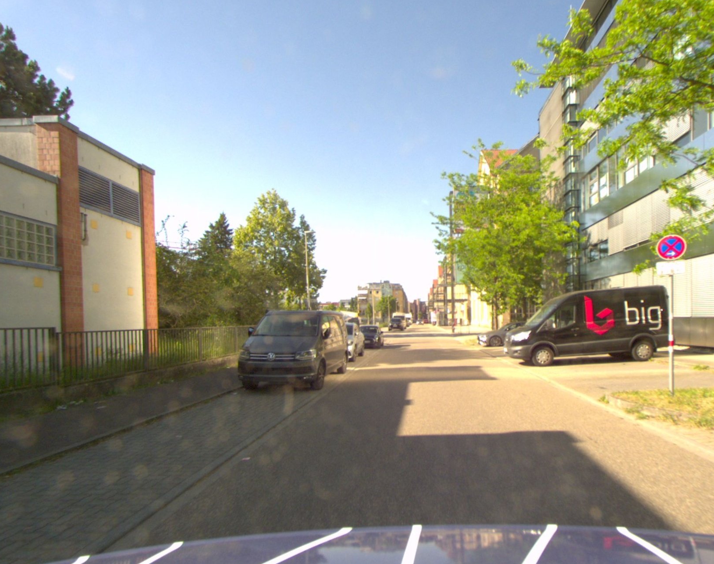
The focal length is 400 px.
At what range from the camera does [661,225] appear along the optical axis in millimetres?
15560

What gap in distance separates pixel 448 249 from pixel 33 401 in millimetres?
23455

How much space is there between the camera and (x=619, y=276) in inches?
743

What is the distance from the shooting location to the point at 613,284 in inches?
766

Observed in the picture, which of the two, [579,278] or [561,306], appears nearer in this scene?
[561,306]

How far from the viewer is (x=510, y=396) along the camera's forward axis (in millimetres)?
8122

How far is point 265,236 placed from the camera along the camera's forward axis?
38.2 m

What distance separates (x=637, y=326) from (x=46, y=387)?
49.7 feet

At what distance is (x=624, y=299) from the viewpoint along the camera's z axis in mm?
11909

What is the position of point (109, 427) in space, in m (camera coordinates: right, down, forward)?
(-3.93, 2.42, 6.99)

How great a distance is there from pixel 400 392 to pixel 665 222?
1438 cm

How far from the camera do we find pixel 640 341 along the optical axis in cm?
1174

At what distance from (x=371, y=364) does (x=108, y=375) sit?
29.5 feet

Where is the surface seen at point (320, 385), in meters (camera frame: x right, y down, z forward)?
(-0.79, 2.52, 9.62)

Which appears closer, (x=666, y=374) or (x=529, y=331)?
(x=666, y=374)

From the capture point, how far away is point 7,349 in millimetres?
9070

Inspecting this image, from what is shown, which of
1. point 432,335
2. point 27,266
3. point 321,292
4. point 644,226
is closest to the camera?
point 27,266

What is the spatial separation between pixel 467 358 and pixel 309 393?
888 cm

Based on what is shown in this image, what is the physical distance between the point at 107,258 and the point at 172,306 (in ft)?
21.8

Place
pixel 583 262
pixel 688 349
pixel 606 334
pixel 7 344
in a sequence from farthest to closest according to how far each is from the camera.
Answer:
pixel 583 262
pixel 688 349
pixel 606 334
pixel 7 344

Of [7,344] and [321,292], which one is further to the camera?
[321,292]

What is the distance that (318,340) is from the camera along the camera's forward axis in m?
9.93

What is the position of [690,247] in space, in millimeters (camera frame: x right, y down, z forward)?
(6676, -717, 7112)
